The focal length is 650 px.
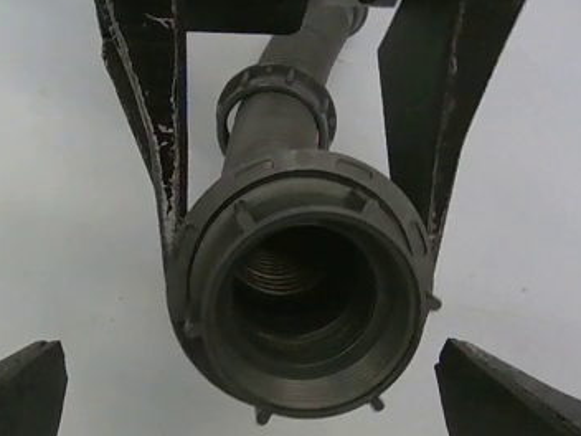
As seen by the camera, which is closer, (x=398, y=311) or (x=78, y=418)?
(x=398, y=311)

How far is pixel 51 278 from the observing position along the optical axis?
353mm

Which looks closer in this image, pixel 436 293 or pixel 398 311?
pixel 398 311

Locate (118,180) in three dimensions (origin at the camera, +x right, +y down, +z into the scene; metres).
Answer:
(-0.107, -0.022, 0.398)

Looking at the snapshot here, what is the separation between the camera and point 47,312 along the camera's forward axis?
34.5 centimetres

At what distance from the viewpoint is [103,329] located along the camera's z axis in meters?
0.357

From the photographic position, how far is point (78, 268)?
363mm

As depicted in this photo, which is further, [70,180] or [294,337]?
[70,180]

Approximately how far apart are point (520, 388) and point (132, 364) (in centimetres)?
28.4

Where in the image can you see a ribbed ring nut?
[306, 284]

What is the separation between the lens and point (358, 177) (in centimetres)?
14.7

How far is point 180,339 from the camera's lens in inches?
5.81

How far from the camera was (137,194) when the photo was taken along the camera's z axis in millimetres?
401

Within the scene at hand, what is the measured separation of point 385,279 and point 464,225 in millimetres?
406

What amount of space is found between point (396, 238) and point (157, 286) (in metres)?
0.261

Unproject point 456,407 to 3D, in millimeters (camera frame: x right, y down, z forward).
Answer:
(35, 40, 137)

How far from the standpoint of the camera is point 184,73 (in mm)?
156

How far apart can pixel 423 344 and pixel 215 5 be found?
0.339 m
